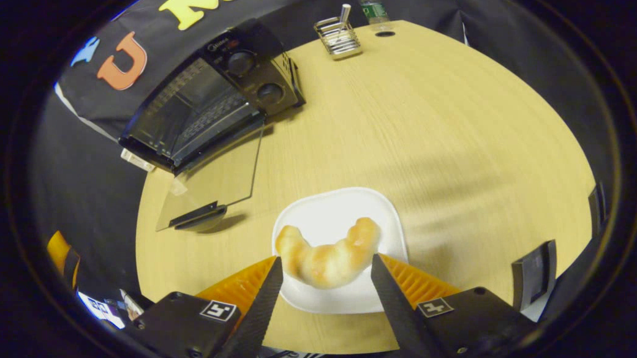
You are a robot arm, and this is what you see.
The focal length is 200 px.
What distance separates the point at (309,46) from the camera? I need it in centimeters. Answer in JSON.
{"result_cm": 47.0}
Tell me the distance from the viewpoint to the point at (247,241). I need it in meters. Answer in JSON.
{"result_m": 0.247}
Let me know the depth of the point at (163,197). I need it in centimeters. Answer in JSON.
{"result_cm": 43.9}
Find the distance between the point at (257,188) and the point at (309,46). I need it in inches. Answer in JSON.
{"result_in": 20.5}
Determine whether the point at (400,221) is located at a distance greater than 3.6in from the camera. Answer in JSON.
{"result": true}
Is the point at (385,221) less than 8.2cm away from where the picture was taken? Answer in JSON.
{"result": false}
